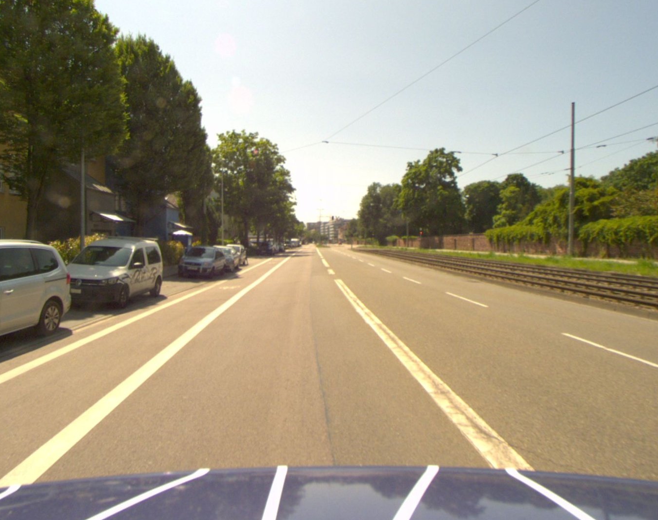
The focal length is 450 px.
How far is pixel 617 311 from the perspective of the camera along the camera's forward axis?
10863 mm

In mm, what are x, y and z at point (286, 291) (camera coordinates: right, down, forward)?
(-1455, 956, 13979)

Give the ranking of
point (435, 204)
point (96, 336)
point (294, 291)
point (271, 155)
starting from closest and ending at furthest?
point (96, 336), point (294, 291), point (271, 155), point (435, 204)

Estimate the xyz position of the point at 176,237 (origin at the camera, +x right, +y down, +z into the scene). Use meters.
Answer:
(-10.75, -1.56, 29.88)

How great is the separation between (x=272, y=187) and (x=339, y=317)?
47075 millimetres

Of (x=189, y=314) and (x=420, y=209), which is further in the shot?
(x=420, y=209)

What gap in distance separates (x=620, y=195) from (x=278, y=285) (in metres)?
28.0

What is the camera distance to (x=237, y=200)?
50.3 metres

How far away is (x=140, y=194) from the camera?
2639 centimetres

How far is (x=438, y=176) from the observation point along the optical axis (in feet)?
254

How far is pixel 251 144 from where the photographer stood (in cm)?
5126

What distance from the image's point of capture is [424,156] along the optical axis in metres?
75.3

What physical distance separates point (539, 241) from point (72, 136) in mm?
38354

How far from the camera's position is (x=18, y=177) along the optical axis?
49.1 feet

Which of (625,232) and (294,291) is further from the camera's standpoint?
(625,232)

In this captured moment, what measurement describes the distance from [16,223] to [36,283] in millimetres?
14045

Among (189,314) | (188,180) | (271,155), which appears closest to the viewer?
(189,314)

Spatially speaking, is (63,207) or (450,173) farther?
(450,173)

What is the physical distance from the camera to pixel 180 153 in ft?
81.0

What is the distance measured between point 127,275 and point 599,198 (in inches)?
1342

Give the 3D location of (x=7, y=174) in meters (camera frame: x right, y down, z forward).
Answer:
(-11.60, -3.07, 14.71)

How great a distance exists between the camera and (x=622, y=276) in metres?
19.5

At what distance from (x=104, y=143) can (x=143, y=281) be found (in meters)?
6.58
